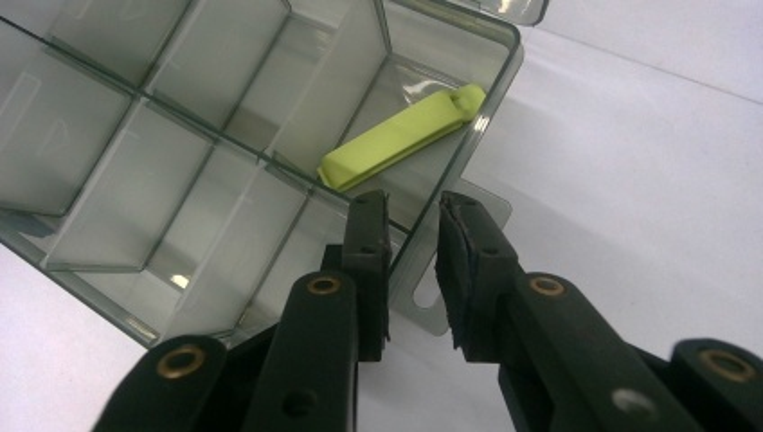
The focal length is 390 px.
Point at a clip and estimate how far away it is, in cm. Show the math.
Position in the image: (402, 137)
Edges: (393, 118), (413, 154)
Apparent span = sqrt((413 - 393)^2 + (154 - 118)^2) = 41 px
Real span ≈ 1.5 cm
Distance = focal length * real span / apparent span = 390 * 1.5 / 41 = 14.3 cm
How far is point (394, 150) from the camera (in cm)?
13.7
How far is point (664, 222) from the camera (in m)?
0.131
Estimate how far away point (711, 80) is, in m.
0.136
